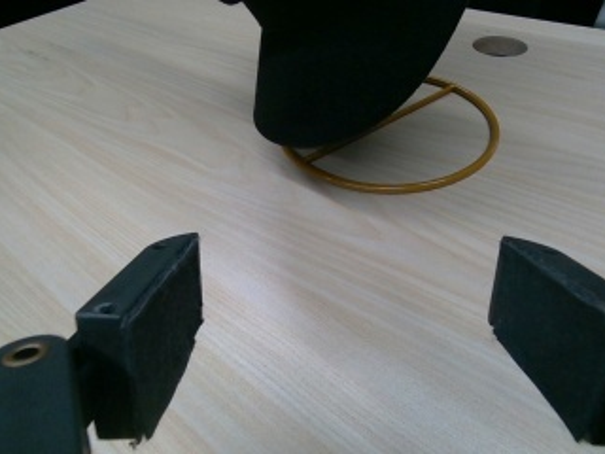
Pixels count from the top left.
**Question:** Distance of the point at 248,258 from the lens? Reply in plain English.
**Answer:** 22.6 centimeters or so.

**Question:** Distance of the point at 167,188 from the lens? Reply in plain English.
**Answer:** 27.5 centimeters or so.

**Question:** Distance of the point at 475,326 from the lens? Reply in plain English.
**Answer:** 18.6 centimeters or so.

